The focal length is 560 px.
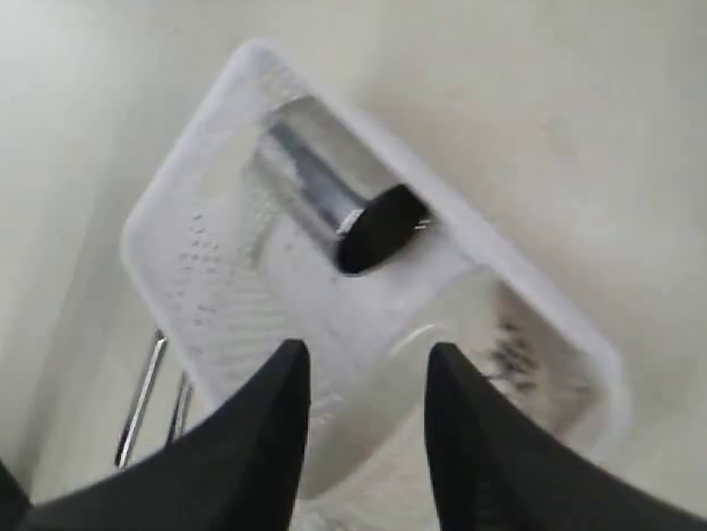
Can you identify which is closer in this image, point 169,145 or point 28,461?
point 169,145

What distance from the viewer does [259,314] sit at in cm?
34.0

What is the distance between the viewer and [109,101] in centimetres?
46.9

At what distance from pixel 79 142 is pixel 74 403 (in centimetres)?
22.3

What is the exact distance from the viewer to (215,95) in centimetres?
28.2

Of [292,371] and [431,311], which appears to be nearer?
[292,371]

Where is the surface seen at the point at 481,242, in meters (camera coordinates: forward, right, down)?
(0.278, 0.064, -0.011)

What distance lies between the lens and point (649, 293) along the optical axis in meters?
0.241

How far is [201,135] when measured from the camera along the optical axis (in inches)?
11.62

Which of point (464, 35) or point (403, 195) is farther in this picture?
point (464, 35)

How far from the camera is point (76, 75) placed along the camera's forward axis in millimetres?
502

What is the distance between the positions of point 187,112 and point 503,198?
0.253 m

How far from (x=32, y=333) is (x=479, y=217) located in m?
0.431

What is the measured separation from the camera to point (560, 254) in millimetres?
261

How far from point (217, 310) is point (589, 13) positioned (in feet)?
0.795

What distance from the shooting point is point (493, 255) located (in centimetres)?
27.5

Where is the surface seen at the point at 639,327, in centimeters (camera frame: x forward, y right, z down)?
(24.2, 12.2, 2.6)

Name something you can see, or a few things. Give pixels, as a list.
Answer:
- bowl (445, 332)
